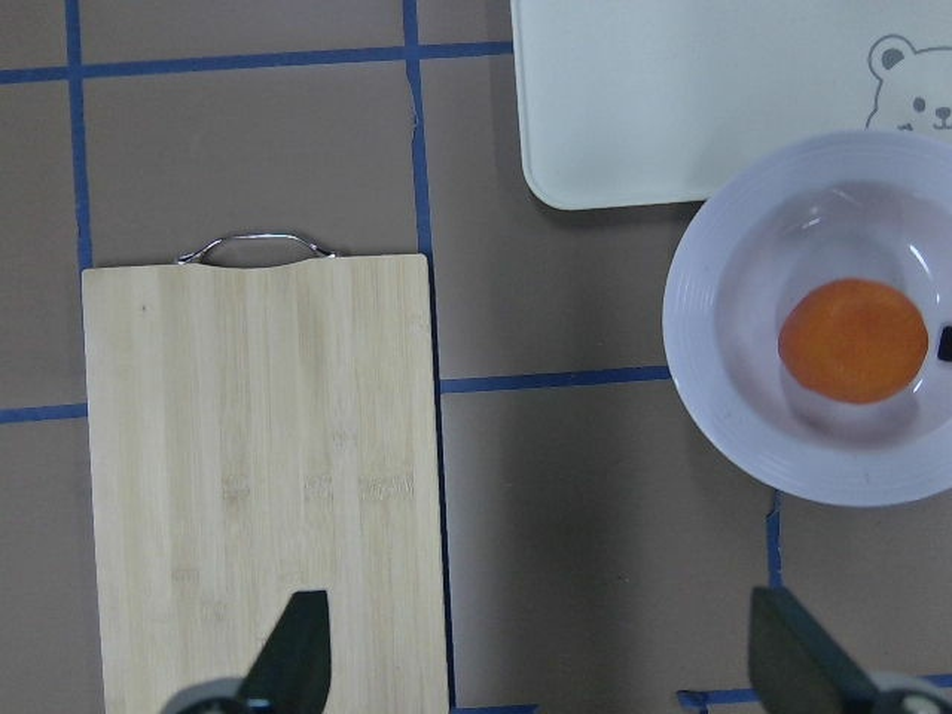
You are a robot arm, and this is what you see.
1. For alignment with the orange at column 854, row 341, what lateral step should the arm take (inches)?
right: 8.5 in
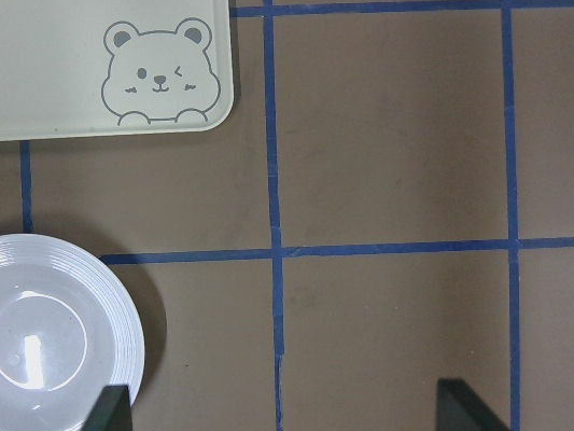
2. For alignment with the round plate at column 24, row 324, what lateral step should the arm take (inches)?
left: 9.0 in
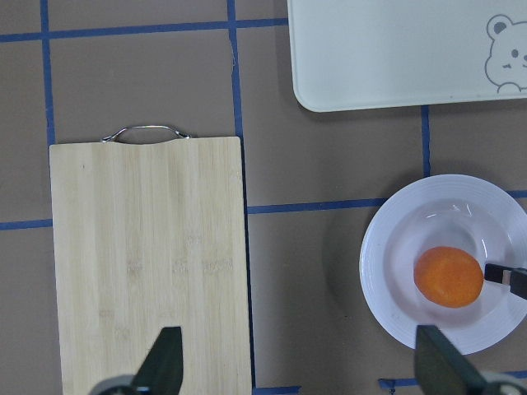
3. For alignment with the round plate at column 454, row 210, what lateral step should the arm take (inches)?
right: 8.7 in
